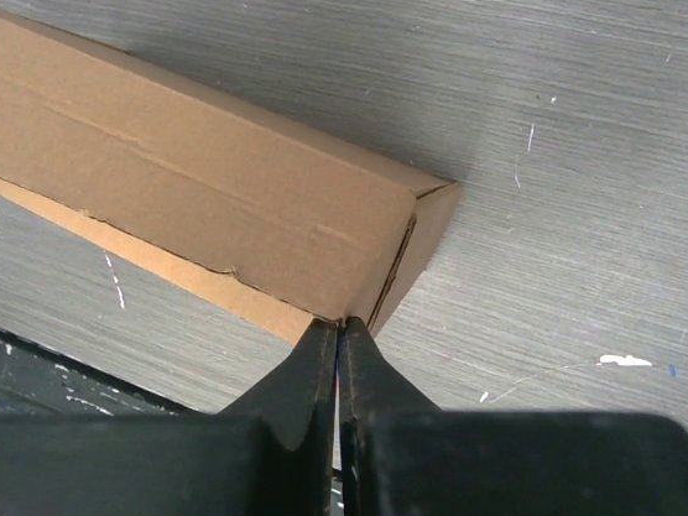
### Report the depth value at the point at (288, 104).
360 millimetres

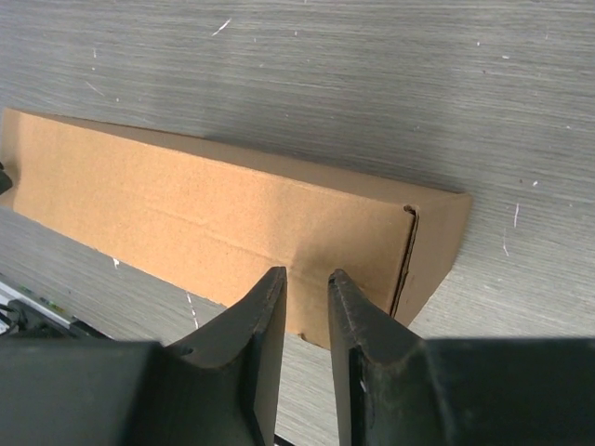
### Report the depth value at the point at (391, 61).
313 millimetres

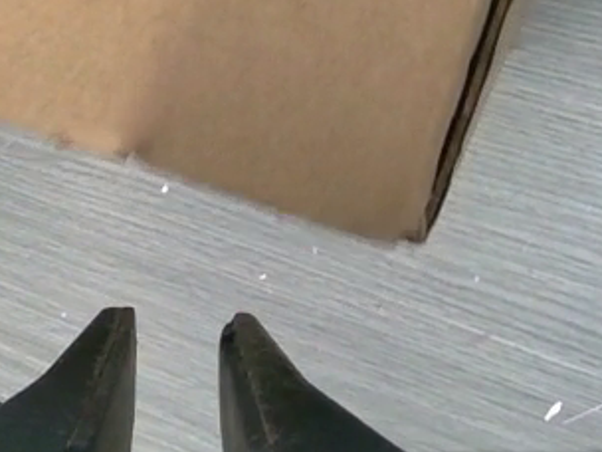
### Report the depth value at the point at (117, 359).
117 millimetres

